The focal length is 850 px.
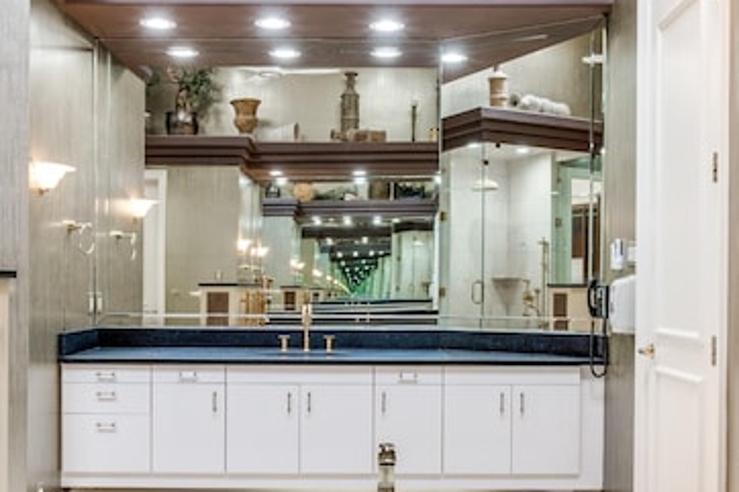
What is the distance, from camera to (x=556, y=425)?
3863 mm

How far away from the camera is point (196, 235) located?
4568 millimetres

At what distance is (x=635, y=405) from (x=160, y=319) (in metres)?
2.54

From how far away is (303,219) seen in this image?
451cm

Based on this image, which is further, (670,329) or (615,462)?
(615,462)

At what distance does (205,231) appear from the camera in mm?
4567

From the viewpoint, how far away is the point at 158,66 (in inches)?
181

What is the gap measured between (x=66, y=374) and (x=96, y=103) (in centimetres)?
142

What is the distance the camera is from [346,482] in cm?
386

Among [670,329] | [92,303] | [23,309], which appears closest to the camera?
[670,329]

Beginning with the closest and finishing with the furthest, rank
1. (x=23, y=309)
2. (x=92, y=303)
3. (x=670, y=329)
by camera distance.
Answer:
(x=670, y=329) → (x=23, y=309) → (x=92, y=303)

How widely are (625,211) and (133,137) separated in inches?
101

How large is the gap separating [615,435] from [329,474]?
1294mm

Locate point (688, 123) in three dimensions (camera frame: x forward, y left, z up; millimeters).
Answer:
(2705, -1024, 391)

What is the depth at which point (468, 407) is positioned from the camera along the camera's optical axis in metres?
3.88

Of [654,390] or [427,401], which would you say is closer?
[654,390]

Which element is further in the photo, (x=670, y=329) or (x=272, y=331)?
(x=272, y=331)

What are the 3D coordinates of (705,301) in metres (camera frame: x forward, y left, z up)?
(2.42, -0.97, -0.16)

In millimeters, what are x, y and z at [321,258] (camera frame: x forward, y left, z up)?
(4494, 252, -67)

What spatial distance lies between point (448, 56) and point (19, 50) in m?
2.08

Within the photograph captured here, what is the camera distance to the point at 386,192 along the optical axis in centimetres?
451

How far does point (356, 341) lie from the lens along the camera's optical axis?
4.45 meters

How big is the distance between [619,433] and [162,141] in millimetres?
2766
